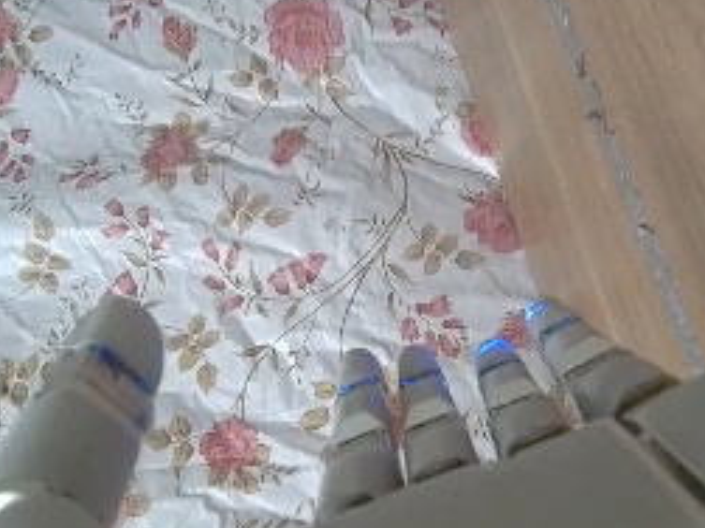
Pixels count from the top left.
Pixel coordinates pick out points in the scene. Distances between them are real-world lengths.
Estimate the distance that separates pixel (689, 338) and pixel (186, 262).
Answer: 45.6 cm
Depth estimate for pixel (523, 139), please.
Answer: 46.2 cm
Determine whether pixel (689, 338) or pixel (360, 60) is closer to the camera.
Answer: Pixel (689, 338)
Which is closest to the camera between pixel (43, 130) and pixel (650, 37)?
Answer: Pixel (650, 37)
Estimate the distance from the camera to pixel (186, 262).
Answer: 60.8 cm
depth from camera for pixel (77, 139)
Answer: 68.4 cm
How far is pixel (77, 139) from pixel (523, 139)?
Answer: 46.0 cm
